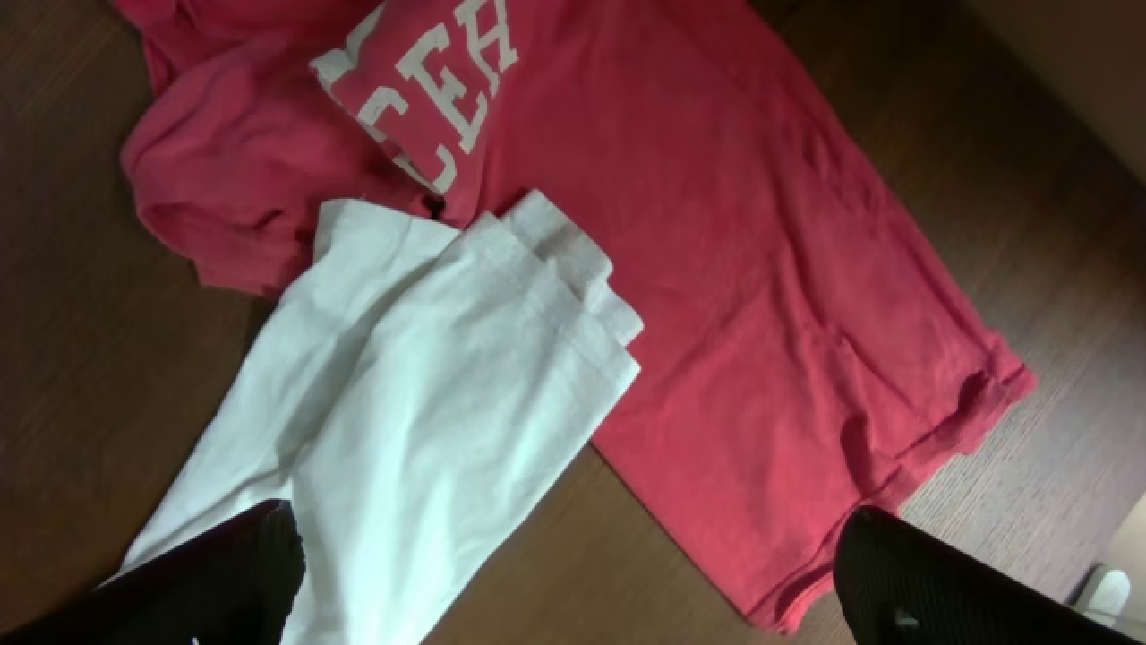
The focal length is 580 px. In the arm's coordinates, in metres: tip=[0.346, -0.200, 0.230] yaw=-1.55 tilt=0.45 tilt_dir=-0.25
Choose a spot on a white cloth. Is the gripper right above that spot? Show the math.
White cloth: at (439, 369)
Going straight down, the gripper lands at: (518, 388)
Offset right in the image ~ -0.041 m
Offset up in the image ~ 0.010 m
Image right, in the arm's axes = (cos(yaw), sin(yaw)) = (cos(-1.55), sin(-1.55)) = (0.021, -1.000)
Image up, in the arm's axes = (-sin(yaw), cos(yaw)) = (1.000, 0.021)
Move = offset right * image right + offset up * image up = -0.041 * (0.021, -1.000) + 0.010 * (1.000, 0.021) = (0.009, 0.041) m
Goal = tip + move = (0.346, -0.200) + (0.009, 0.041) = (0.355, -0.159) m
Distance to move = sqrt(0.009**2 + 0.041**2) = 0.042 m
Lined up (within 0.02 m)? 0.042 >= 0.02, so no
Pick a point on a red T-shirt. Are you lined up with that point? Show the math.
Red T-shirt: at (829, 375)
Going straight down, the gripper lands at: (518, 388)
Offset right in the image ~ 0.188 m
Offset up in the image ~ 0.004 m
Image right, in the arm's axes = (cos(yaw), sin(yaw)) = (cos(-1.55), sin(-1.55)) = (0.021, -1.000)
Image up, in the arm's axes = (-sin(yaw), cos(yaw)) = (1.000, 0.021)
Move = offset right * image right + offset up * image up = 0.188 * (0.021, -1.000) + 0.004 * (1.000, 0.021) = (0.008, -0.188) m
Goal = tip + move = (0.346, -0.200) + (0.008, -0.188) = (0.354, -0.388) m
Distance to move = sqrt(0.008**2 + (-0.188)**2) = 0.188 m
Lined up (within 0.02 m)? 0.188 >= 0.02, so no
